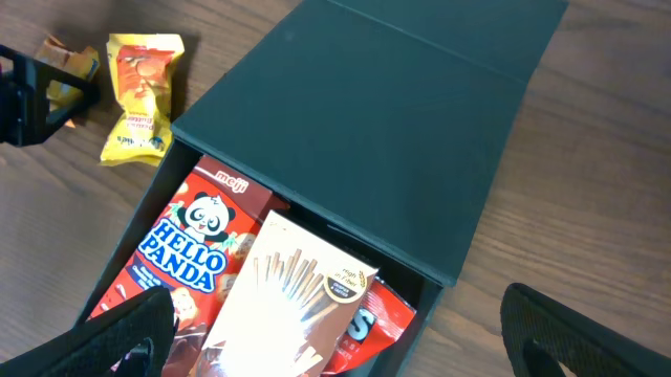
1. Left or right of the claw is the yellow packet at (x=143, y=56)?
left
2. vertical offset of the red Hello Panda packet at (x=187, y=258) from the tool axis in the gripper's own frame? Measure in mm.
down by 61
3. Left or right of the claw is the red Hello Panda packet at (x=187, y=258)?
left
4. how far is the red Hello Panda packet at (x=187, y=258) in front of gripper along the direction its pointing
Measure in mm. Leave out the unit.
106
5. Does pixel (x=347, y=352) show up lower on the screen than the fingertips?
yes
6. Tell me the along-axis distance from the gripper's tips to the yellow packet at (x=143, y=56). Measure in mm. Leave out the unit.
237
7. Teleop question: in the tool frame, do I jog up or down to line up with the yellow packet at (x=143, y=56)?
up
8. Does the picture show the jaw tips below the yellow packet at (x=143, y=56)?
yes
